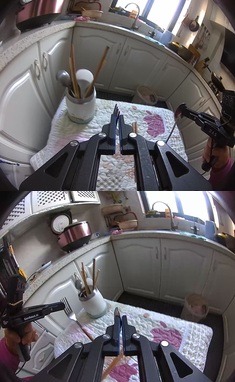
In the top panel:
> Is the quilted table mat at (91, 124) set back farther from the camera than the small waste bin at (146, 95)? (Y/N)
N
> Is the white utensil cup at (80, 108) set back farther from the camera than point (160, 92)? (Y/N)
N
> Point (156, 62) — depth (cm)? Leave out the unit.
80.5
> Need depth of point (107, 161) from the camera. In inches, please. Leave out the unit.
9.1
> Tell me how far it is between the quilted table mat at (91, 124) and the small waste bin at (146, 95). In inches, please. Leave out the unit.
34.3
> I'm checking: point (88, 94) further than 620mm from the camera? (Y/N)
N
